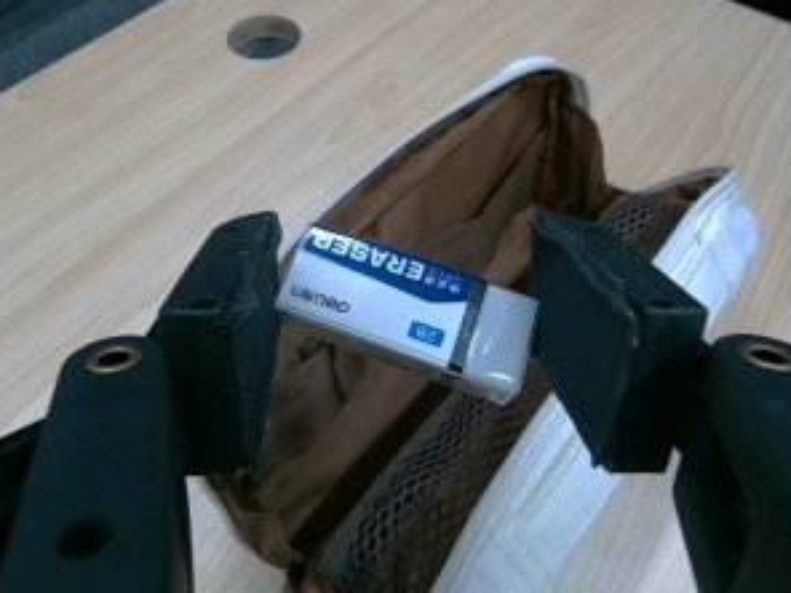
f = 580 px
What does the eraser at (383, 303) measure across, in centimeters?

1.7 centimeters

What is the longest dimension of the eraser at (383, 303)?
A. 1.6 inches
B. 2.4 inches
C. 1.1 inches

A

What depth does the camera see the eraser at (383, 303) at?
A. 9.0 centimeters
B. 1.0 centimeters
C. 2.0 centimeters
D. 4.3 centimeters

A

